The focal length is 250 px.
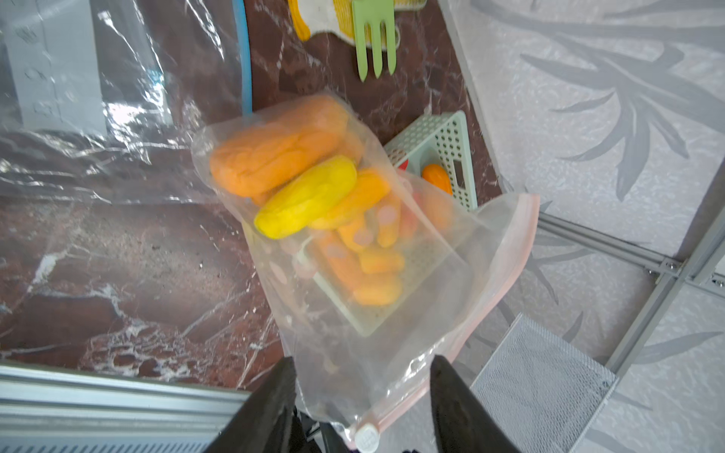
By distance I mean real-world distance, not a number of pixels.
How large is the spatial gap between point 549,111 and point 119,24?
63.3cm

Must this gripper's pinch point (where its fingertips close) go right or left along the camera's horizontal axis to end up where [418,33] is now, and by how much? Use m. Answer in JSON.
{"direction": "right", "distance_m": 0.093}

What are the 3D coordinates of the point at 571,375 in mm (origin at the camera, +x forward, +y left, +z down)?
(540, -449, 298)

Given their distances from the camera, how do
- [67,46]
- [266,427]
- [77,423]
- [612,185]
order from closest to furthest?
[266,427] < [67,46] < [77,423] < [612,185]

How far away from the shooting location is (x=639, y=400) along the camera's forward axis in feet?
1.645

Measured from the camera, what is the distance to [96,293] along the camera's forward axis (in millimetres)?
303

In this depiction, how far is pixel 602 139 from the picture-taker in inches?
17.97

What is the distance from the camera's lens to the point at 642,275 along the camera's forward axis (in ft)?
1.912

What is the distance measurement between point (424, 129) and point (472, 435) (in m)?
0.417

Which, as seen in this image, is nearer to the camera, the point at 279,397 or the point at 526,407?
the point at 279,397

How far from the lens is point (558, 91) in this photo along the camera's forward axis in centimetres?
44.0

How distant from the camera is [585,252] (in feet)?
2.176

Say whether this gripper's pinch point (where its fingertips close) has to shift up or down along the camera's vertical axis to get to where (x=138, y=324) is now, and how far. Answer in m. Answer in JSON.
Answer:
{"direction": "down", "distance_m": 0.073}

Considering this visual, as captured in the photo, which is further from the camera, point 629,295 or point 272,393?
point 629,295

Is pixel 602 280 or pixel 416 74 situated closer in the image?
pixel 416 74

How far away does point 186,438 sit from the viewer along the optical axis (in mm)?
444

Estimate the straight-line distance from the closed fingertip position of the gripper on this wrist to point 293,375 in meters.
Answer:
0.026

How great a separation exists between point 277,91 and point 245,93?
1.56 inches

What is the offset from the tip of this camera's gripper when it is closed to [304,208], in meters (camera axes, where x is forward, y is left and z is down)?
(0.153, 0.055, -0.067)

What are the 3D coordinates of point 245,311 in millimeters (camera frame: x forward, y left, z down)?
(422, 192, 133)

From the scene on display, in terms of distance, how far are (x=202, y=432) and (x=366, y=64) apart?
0.649m

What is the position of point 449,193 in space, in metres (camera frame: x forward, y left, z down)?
(0.512, -0.179, -0.061)

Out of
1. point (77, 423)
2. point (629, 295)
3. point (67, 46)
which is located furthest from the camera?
point (629, 295)

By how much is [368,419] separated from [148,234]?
1.051 ft

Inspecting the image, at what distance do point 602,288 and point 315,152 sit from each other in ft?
2.464

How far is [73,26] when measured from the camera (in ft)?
0.732

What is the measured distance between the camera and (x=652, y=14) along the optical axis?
296 mm
